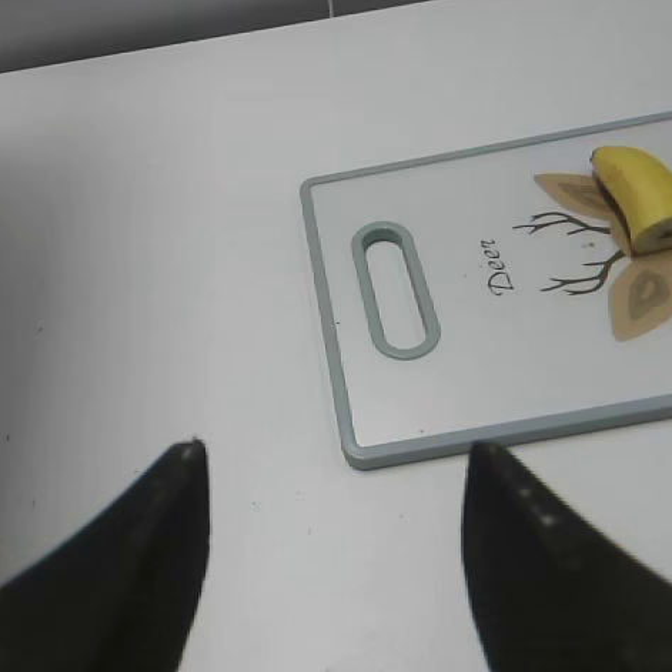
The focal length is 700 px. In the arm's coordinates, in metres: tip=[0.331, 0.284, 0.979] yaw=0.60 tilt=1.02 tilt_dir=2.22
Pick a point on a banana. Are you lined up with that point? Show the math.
Banana: pixel (647, 196)
Spot straight below the gripper: below the picture
Offset right in the picture ~ 0.167 m
Offset up in the picture ~ 0.247 m
Picture right, in the arm's axes = (cos(yaw), sin(yaw)) = (cos(0.60), sin(0.60)) = (0.825, 0.565)
Picture up, in the arm's axes = (-sin(yaw), cos(yaw)) = (-0.565, 0.825)
Move = offset right * picture right + offset up * picture up = 0.167 * (0.825, 0.565) + 0.247 * (-0.565, 0.825) = (-0.002, 0.298) m
Goal = tip + move = (0.331, 0.284) + (-0.002, 0.298) = (0.329, 0.582) m
Distance to move = sqrt((-0.002)**2 + 0.298**2) = 0.298 m
Lined up (within 0.02 m)? 0.298 >= 0.02, so no
